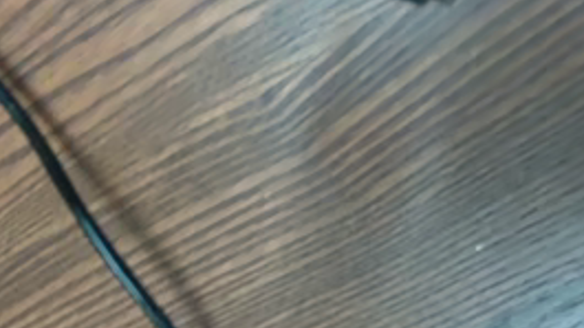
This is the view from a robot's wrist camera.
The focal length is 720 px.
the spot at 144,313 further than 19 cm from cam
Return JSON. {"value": true}
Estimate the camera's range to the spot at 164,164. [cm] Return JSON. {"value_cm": 22.4}
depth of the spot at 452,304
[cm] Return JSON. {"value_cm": 20.8}
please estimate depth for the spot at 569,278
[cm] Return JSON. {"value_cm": 19.6}
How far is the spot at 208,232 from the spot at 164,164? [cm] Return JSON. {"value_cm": 2.5}
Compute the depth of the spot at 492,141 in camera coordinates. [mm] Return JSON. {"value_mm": 193}
